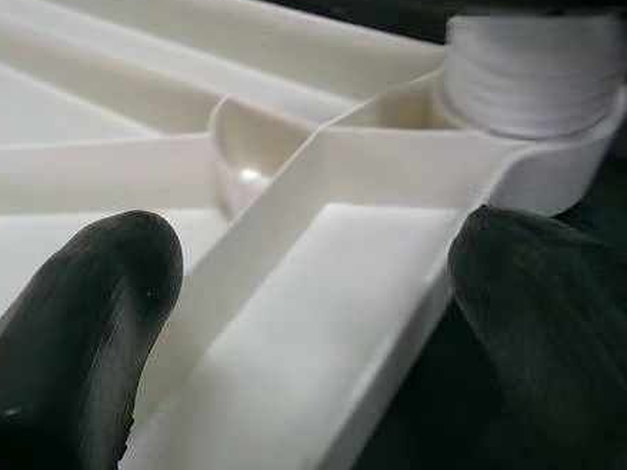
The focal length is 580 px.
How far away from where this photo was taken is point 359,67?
0.192 meters

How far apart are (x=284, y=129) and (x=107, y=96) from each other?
0.072 metres

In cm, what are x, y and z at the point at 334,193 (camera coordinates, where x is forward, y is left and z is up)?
(16.4, -0.6, 1.2)

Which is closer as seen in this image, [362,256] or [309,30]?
[362,256]

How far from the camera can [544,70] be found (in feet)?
0.430

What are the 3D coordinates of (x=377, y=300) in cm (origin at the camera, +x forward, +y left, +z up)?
(13.9, -1.5, -1.5)

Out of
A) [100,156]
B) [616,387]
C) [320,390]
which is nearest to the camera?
[616,387]

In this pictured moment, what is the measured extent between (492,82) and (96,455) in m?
0.115

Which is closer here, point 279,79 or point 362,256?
point 362,256

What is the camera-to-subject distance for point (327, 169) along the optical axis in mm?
161

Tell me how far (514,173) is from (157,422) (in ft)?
0.332

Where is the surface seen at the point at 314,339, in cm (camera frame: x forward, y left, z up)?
(13.5, 0.0, -2.4)

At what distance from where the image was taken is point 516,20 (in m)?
0.123

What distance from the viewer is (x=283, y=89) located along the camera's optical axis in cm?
20.5

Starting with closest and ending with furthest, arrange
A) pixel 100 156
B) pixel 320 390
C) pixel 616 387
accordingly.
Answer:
pixel 616 387
pixel 320 390
pixel 100 156

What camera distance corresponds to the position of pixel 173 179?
0.166m

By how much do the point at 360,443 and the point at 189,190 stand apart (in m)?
0.083

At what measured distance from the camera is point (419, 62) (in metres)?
0.180

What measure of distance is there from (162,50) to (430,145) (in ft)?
0.404

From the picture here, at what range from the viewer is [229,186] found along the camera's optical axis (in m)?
0.161

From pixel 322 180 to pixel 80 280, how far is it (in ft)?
0.319

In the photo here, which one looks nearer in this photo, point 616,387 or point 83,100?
point 616,387

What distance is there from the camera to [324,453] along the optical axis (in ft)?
0.379
